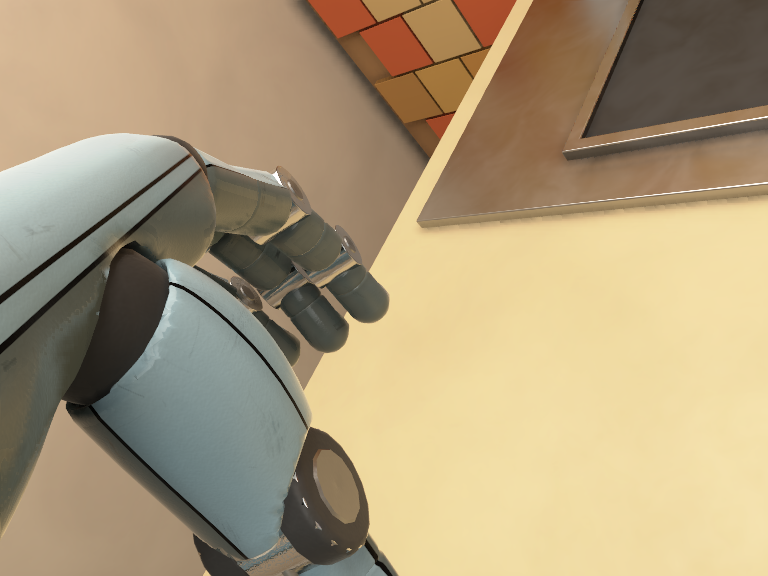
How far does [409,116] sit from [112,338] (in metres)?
1.65

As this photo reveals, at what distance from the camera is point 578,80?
2.526ft

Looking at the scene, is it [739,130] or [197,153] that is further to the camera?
[739,130]

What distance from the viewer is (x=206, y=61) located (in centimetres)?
140.1

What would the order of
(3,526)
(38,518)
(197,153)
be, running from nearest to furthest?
(3,526), (197,153), (38,518)

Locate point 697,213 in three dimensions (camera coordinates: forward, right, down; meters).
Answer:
(0.571, 0.251, -0.060)

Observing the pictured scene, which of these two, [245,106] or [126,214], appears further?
[245,106]

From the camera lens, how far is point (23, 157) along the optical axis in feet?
3.83

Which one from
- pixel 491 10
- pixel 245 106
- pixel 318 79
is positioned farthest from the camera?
pixel 318 79

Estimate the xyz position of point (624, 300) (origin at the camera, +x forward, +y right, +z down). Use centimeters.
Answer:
(56.1, 18.9, 1.0)

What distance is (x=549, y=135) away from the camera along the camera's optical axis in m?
0.74

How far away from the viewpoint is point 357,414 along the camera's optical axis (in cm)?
67.0

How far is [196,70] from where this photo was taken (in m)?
1.39

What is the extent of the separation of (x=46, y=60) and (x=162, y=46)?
22.0cm

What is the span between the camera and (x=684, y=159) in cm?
59.9

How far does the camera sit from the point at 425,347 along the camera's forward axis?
670 mm

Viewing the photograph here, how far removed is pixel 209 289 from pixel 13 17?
1.27 metres

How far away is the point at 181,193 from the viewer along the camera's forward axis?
131mm

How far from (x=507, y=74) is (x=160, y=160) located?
2.630ft

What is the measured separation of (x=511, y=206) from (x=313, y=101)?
984 mm

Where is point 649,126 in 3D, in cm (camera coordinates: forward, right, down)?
(63.4, 23.6, -14.4)

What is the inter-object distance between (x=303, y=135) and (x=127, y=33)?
41.7cm

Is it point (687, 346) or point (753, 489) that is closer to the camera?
point (753, 489)
